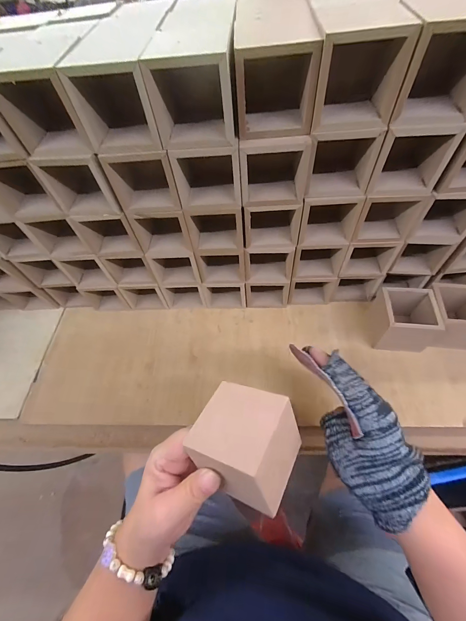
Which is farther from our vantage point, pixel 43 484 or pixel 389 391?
pixel 43 484

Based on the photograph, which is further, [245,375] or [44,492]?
[44,492]

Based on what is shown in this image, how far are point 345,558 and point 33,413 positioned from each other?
17.68 inches

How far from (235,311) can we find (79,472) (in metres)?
0.470

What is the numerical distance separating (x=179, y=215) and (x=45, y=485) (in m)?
0.600

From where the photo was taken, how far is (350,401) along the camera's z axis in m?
0.226

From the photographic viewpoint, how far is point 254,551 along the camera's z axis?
0.371 metres

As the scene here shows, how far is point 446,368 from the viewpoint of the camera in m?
0.354

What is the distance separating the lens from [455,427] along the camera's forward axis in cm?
32.4

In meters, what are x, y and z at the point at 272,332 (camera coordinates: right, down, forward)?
(0.058, 0.033, 0.406)

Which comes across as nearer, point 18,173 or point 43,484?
point 18,173

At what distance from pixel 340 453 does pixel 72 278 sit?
388mm

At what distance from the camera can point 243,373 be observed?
37.5cm

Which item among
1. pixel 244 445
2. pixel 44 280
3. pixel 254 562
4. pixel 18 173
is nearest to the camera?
pixel 244 445

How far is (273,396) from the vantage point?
21.0 centimetres

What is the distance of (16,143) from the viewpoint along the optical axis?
9.46 inches

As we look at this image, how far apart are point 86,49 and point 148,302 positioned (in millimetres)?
304

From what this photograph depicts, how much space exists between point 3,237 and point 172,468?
13.75 inches

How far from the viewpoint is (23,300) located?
1.492 feet

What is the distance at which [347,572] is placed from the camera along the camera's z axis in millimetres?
357

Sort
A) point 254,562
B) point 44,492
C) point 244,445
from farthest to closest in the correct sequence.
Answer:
point 44,492, point 254,562, point 244,445

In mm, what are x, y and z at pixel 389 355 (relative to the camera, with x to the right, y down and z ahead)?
(208, 60, 374)

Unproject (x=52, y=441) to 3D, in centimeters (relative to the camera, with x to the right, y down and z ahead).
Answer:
(-23.1, 16.7, 35.7)
